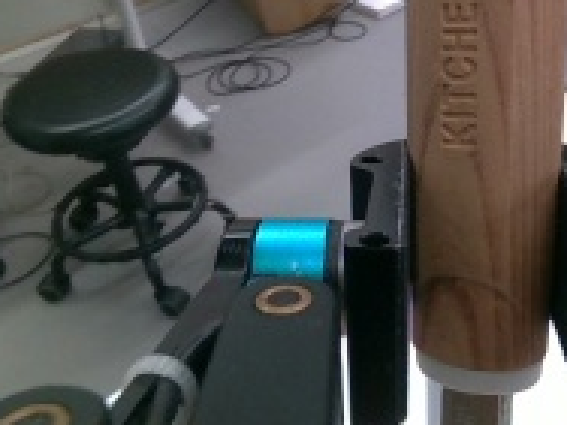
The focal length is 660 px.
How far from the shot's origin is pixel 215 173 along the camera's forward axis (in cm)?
182.8

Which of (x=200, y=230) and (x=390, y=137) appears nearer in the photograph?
(x=200, y=230)

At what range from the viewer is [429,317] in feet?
0.30

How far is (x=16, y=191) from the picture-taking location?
1.92 m

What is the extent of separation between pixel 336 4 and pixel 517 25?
8.273 feet

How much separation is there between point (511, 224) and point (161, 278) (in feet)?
4.74

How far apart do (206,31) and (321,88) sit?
647mm

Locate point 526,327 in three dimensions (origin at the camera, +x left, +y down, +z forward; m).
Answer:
(-0.035, 0.017, 0.090)

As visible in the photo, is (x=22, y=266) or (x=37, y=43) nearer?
(x=22, y=266)

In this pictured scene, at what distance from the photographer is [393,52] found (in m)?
2.23

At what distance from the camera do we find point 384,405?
83mm

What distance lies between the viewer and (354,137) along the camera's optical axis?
1878 mm

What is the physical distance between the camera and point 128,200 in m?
1.50

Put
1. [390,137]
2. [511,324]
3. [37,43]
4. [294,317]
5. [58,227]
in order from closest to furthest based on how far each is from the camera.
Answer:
[294,317] < [511,324] < [58,227] < [390,137] < [37,43]

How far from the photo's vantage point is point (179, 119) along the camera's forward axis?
194.1 centimetres

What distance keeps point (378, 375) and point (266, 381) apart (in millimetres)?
26

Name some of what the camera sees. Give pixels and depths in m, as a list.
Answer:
- wooden handle [490,76]: 0.080 m

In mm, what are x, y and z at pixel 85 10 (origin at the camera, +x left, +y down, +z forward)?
(555, -583, 1973)
